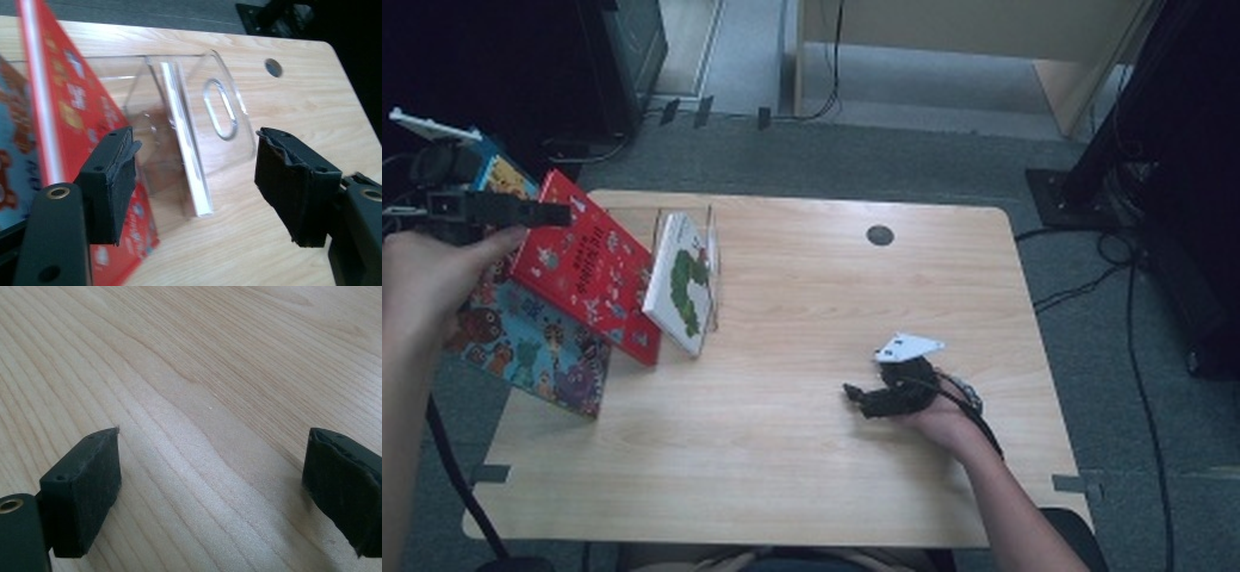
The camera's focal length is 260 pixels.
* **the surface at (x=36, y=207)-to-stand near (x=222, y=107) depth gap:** 25.5 cm
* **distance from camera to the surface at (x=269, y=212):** 44.5 cm
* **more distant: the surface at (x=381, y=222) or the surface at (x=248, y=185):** The surface at (x=248, y=185)
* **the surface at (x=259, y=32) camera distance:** 169.7 cm
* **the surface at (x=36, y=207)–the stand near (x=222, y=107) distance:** 27.3 cm
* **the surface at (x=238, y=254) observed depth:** 39.2 cm
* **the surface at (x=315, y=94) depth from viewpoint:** 62.1 cm
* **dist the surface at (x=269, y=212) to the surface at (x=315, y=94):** 32.9 cm
